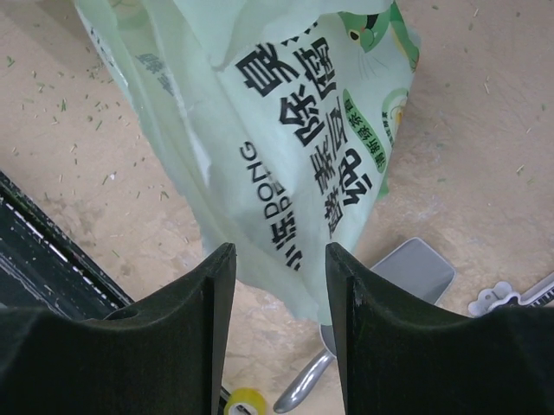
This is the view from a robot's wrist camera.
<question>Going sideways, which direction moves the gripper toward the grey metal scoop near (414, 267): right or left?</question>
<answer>right</answer>
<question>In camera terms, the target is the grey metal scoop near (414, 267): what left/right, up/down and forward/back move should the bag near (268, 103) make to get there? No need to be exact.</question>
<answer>13 centimeters right / 10 centimeters down / 17 centimeters forward</answer>
